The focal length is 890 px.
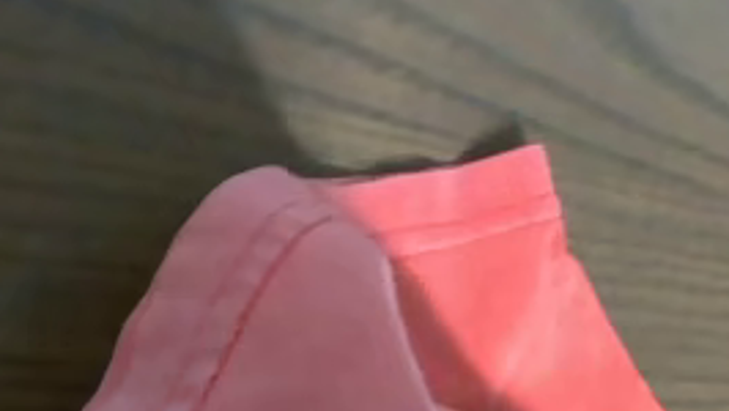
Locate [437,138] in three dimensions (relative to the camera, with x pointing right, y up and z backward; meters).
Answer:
(0.018, 0.016, -0.220)

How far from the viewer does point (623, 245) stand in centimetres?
24.9

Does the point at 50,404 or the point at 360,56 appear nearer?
the point at 50,404

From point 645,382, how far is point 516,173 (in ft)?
0.26

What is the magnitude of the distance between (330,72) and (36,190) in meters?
0.07

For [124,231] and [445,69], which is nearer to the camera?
[124,231]

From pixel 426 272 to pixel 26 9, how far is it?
9.7 centimetres

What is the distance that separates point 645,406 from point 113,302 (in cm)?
14.1

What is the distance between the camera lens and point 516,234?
0.22 m

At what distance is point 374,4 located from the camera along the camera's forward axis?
0.21 meters

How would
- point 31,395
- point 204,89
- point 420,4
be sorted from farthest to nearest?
point 420,4, point 204,89, point 31,395

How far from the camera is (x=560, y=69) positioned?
0.794 ft

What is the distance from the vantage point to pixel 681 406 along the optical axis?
25.6cm

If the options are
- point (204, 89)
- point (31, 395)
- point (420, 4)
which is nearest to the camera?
point (31, 395)

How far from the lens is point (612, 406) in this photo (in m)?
0.23

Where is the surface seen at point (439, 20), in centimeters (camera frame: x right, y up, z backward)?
(1.9, 4.5, -22.4)

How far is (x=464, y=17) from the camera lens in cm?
22.8

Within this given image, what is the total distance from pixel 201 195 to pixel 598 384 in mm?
113

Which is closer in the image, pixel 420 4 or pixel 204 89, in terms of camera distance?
pixel 204 89

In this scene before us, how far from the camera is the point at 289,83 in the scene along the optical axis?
20.3 cm

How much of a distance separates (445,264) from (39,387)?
0.297ft

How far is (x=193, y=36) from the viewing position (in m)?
0.19

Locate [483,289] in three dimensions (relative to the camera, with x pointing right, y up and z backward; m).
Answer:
(0.029, -0.020, -0.214)
